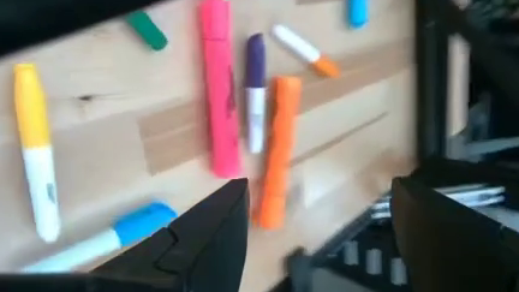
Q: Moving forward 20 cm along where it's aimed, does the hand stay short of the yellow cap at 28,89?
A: No.
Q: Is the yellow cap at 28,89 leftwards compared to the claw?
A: Yes.
